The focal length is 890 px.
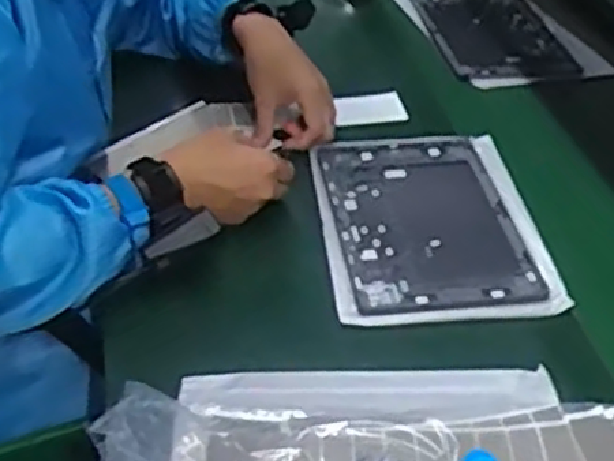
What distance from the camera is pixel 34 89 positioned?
28.84 inches

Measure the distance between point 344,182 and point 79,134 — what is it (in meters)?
0.262

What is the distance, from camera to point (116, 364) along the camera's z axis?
82.3cm

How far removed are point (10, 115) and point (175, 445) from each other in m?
0.302

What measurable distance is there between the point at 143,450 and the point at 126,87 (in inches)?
21.53

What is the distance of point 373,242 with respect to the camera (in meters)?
0.831

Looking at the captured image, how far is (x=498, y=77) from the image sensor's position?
3.651 feet

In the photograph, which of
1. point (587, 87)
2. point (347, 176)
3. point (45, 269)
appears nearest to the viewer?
point (45, 269)

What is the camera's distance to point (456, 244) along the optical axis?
828 millimetres

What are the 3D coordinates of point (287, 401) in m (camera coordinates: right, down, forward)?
(-0.015, 0.129, 0.668)

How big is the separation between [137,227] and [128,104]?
291 mm

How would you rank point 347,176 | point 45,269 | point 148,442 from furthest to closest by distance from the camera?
point 347,176 > point 45,269 > point 148,442

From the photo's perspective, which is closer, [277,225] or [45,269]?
[45,269]

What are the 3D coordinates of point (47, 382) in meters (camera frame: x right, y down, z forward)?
(-0.256, 0.150, 0.873)

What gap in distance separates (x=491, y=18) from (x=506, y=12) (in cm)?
3.1

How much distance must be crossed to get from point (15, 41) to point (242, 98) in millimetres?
377

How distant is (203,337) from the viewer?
0.822 metres

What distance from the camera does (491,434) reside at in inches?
24.52

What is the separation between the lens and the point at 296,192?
33.33 inches

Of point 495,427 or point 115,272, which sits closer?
point 495,427

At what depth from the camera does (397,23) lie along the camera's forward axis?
1.200 m

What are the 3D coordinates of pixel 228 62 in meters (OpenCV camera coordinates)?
(-0.089, -0.192, 1.024)

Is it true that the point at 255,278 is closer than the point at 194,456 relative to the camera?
No
